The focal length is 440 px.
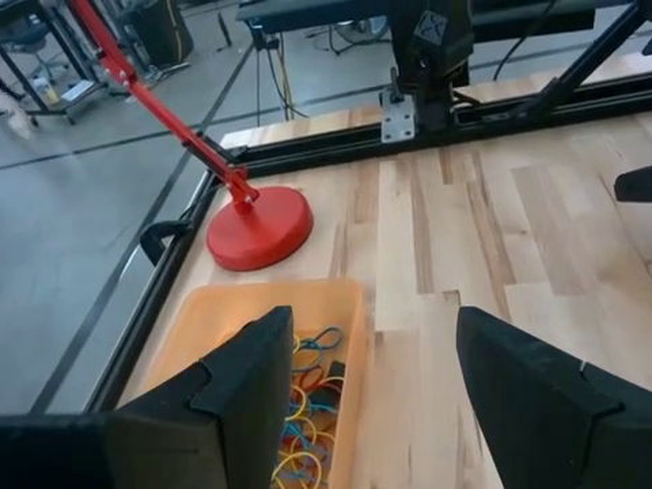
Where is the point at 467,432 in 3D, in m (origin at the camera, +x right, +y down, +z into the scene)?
(0.114, 0.150, 0.346)

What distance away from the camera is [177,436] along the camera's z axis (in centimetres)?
4.6

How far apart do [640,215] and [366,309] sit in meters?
0.31

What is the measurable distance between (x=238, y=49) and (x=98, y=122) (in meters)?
1.40

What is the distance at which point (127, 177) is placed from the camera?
2.83m

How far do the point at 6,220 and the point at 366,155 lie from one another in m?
3.00

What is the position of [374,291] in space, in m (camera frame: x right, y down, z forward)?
(0.053, 0.052, 0.482)

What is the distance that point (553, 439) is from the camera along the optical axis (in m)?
0.07

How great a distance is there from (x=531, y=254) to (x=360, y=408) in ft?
0.79

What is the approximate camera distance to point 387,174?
0.63m

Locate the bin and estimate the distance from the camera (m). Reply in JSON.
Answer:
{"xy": [200, 326], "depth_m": 0.470}

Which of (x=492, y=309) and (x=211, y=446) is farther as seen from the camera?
(x=492, y=309)

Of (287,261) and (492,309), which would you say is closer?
(492,309)

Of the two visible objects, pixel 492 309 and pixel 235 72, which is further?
pixel 235 72

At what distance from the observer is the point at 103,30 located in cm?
53.3

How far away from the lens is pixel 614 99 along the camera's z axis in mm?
590

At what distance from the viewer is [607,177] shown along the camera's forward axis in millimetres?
510

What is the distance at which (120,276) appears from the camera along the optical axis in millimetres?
2096
